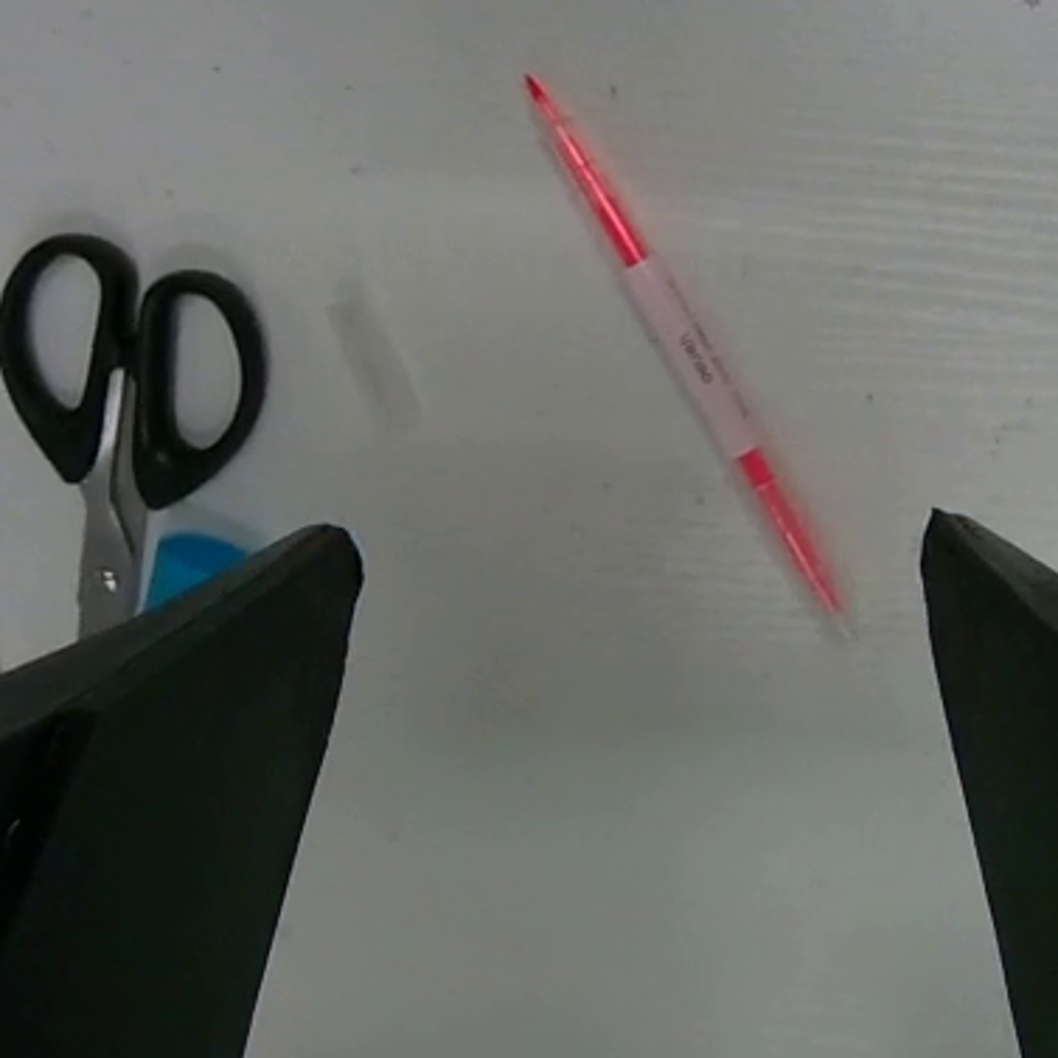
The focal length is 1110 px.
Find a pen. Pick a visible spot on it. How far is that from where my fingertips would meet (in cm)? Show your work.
Where the fingertips would meet: pixel (637, 543), depth ≈ 14.9 cm
Pen: pixel (686, 349), depth ≈ 25.1 cm
Forward = object depth - fingertip depth = 25.1 - 14.9 = 10.2 cm
Right of the fingertips ≈ 0.7 cm
Down from the fingertips ≈ -3.1 cm
Total distance = sqrt(forward^2 + right^2 + down^2) = sqrt(10.2^2 + 0.7^2 + (-3.1)^2) = 10.7 cm
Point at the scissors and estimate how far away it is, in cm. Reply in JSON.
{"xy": [119, 442], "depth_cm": 26.5}
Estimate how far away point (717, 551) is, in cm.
26.4
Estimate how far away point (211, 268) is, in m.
0.256
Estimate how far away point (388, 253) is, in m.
0.251
